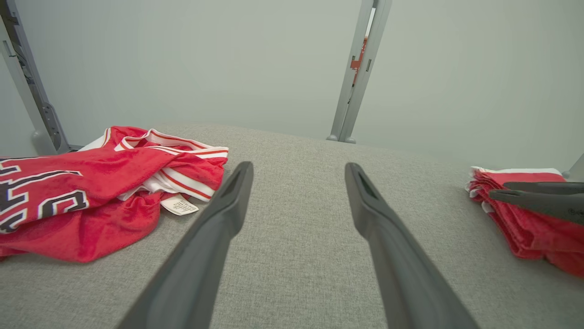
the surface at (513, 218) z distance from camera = 25 cm
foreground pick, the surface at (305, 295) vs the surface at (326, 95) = the surface at (305, 295)
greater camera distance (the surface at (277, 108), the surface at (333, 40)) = the surface at (277, 108)
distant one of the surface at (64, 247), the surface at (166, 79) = the surface at (166, 79)
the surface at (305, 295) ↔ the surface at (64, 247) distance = 20 cm
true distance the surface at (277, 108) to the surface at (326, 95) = 16 cm
